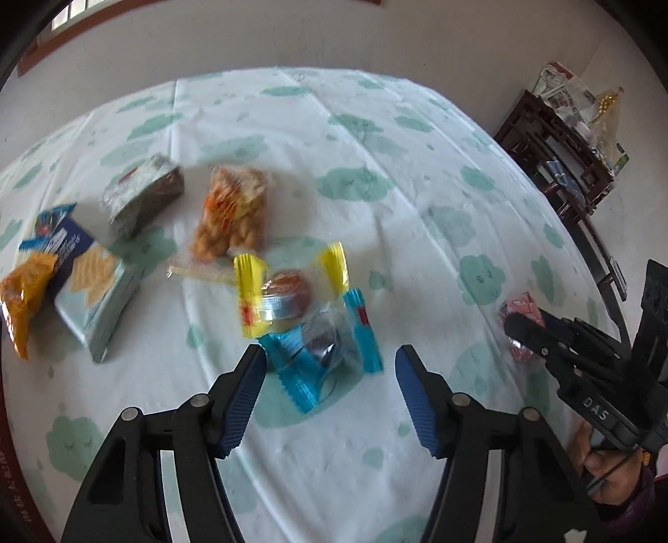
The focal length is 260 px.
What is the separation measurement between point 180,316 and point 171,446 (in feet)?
0.27

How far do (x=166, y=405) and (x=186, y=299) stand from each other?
0.199ft

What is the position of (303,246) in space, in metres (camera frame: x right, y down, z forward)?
(-0.019, -0.024, 0.162)

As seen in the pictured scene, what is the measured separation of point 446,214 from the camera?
8.46 inches

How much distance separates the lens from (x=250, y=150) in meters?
0.20

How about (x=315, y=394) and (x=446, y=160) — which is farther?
(x=446, y=160)

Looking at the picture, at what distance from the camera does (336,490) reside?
100 mm

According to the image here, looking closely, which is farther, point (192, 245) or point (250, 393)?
point (192, 245)

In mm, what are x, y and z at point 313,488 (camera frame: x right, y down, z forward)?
(-10, 102, 99)

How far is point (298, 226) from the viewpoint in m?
0.17

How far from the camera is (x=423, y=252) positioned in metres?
0.18

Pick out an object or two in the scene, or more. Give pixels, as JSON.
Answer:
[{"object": "purple sleeve", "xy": [638, 506]}]

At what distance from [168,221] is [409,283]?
172mm

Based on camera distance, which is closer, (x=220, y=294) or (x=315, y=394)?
(x=315, y=394)

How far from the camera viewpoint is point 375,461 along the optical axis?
4.37 inches

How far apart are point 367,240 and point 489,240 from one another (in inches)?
5.29

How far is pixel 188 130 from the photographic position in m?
0.20

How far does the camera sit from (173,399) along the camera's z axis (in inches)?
4.06
